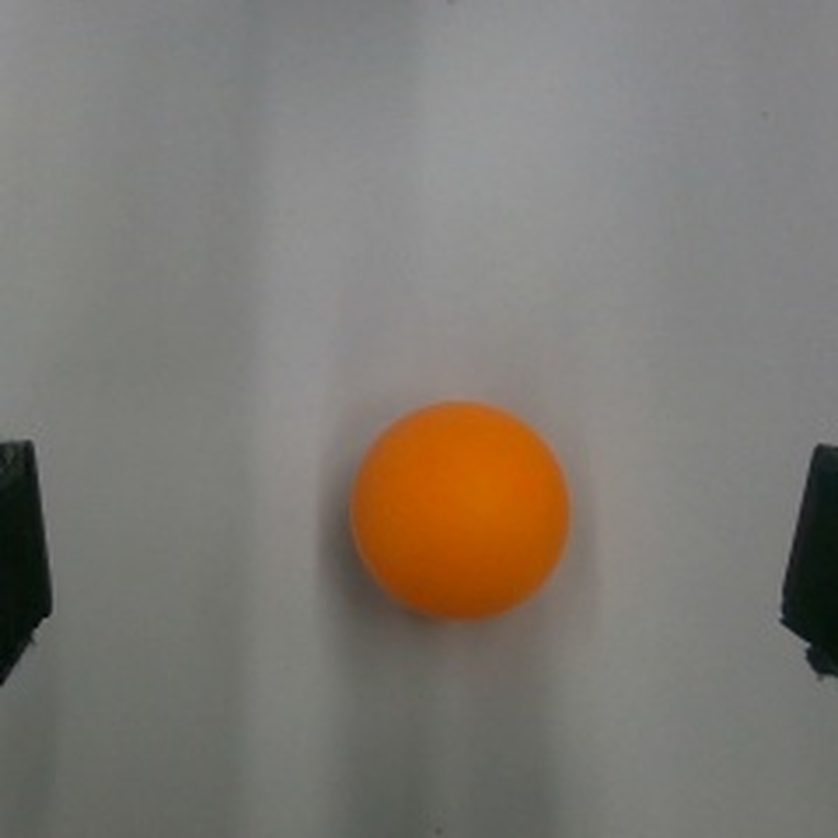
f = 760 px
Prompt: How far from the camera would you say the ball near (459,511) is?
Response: 131 mm

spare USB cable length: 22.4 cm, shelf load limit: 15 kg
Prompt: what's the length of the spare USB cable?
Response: The spare USB cable is 22.4 cm long.

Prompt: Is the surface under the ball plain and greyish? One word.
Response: Yes

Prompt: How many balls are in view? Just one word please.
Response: One

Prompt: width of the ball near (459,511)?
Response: 39 mm

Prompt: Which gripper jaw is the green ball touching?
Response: The ball is orange, not green, and it isn't touching either jaw.

